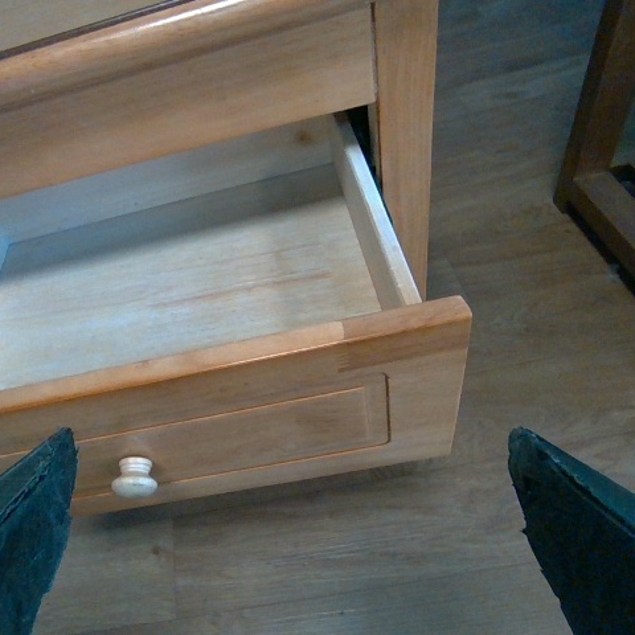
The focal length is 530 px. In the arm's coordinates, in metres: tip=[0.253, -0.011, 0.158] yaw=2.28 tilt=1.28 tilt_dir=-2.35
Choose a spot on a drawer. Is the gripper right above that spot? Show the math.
Drawer: at (173, 285)
Where the gripper would land: below the picture
Gap right in the picture: about -0.114 m
Gap up in the picture: about 0.264 m
Picture right, in the arm's axes = (cos(yaw), sin(yaw)) = (cos(2.28), sin(2.28)) = (-0.651, 0.759)
Picture up, in the arm's axes = (-sin(yaw), cos(yaw)) = (-0.759, -0.651)
Move = gap right * picture right + gap up * picture up = -0.114 * (-0.651, 0.759) + 0.264 * (-0.759, -0.651) = (-0.126, -0.258) m
Target = tip + move = (0.253, -0.011) + (-0.126, -0.258) = (0.127, -0.269) m
Length of the move = sqrt((-0.126)^2 + (-0.258)^2) = 0.287 m
Lined up (within 0.02 m)? 0.287 >= 0.02, so no
